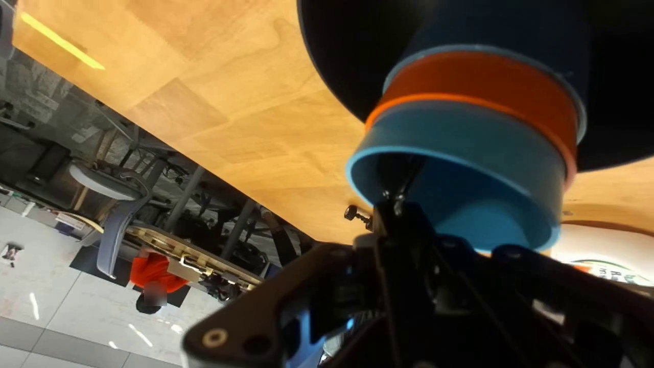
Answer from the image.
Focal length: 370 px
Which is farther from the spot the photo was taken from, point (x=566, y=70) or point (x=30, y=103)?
point (x=30, y=103)
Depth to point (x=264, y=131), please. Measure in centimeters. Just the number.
44.2
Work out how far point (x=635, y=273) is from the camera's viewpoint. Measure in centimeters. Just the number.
32.1
